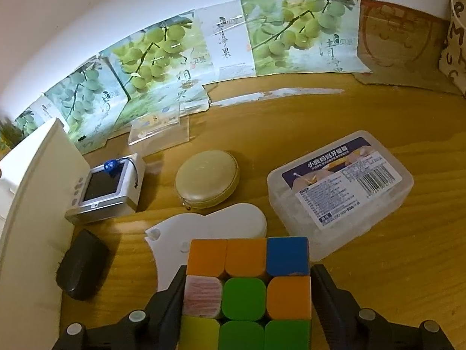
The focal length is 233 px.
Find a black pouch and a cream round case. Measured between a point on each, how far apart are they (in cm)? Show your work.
Black pouch: at (82, 269), depth ≈ 14.7 cm
Cream round case: at (208, 178), depth ≈ 17.5 cm
Gap in the image plane ≈ 12.7 cm
Depth gap = 17.5 - 14.7 = 2.8 cm
Distance = sqrt(gap in the image plane^2 + depth gap^2) = sqrt(12.7^2 + 2.8^2) = 13.0 cm
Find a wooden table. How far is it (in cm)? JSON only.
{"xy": [437, 282], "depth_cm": 11.9}
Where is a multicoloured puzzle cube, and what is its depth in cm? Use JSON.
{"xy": [247, 299], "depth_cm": 8.7}
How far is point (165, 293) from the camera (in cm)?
8.6
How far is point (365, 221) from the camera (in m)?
0.130
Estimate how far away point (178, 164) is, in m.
0.210
